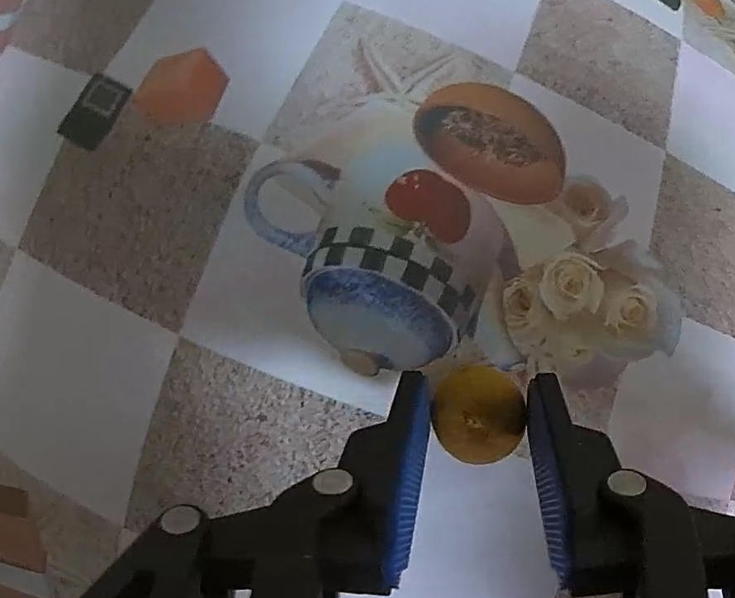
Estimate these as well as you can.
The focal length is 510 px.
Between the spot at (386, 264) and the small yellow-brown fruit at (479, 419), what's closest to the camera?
small yellow-brown fruit at (479, 419)
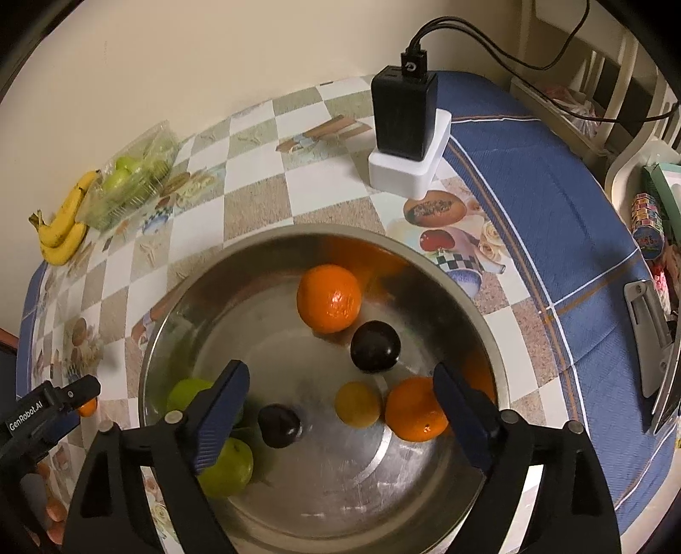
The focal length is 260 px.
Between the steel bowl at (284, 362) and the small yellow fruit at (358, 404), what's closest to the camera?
small yellow fruit
